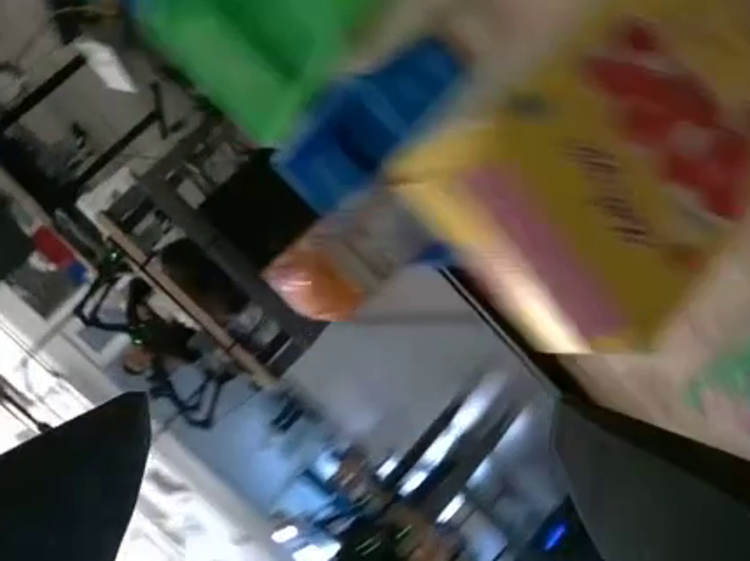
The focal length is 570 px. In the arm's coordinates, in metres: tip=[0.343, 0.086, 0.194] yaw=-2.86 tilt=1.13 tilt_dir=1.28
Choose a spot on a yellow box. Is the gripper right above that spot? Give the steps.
Yellow box: at (630, 175)
Spot straight below the gripper: (692, 113)
Offset right in the picture ≈ 0.000 m
Offset up in the picture ≈ -0.006 m
Picture right, in the arm's axes = (cos(yaw), sin(yaw)) = (cos(-2.86), sin(-2.86)) = (-0.961, -0.278)
Picture up, in the arm's axes = (-sin(yaw), cos(yaw)) = (0.278, -0.961)
Move = offset right × picture right + offset up × picture up = 0.000 × (-0.961, -0.278) + (-0.006) × (0.278, -0.961) = (-0.002, 0.006) m
New position = tip + move = (0.343, 0.086) + (-0.002, 0.006) = (0.341, 0.092) m
Length of the move = √((-0.002)² + 0.006²) = 0.006 m
Lined up (within 0.02 m)? 0.006 < 0.02, so yes
